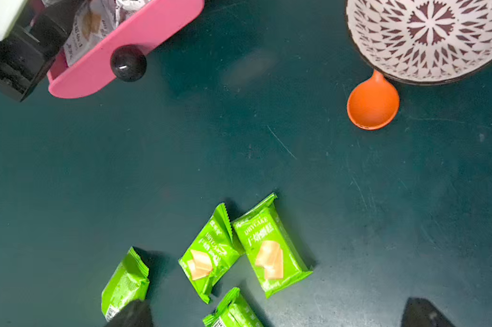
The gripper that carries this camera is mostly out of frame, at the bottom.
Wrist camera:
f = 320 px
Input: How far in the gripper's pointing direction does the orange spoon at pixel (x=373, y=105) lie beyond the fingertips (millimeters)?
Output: 196 millimeters
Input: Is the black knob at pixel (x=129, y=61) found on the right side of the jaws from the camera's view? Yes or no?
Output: no
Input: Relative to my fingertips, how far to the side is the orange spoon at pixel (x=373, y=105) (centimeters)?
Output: right: 8.8 centimeters
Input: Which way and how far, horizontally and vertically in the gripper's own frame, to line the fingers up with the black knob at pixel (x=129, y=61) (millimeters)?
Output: left: 123 millimeters and up: 22 millimeters
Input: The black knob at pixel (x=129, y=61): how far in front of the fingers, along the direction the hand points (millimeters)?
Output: 215 millimeters
